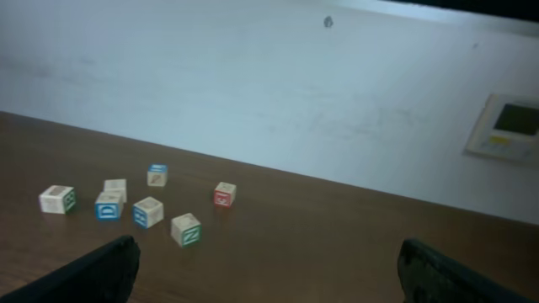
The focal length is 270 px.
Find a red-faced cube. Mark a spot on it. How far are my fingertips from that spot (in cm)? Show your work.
Where the fingertips would meet: pixel (266, 250), depth: about 9.5 cm
Red-faced cube: pixel (224, 195), depth: about 47.9 cm
Forward = object depth - fingertip depth = 47.9 - 9.5 = 38.4 cm
Right of the fingertips: about -7.4 cm
Down from the fingertips: about 4.4 cm
Straight-line distance = sqrt(forward^2 + right^2 + down^2) = sqrt(38.4^2 + (-7.4)^2 + 4.4^2) = 39.4 cm
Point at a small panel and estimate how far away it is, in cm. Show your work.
Location: (509, 126)
Edges: (500, 157), (512, 96)
Size in pixels = sqrt((512 - 500)^2 + (157 - 96)^2) = 62 px
Actual size: about 12.6 cm
Depth = focal length * actual size / size in pixels = 270 * 12.6 / 62 = 54.9 cm
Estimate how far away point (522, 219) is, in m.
0.614
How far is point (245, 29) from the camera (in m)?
0.554
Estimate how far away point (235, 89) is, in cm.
60.5
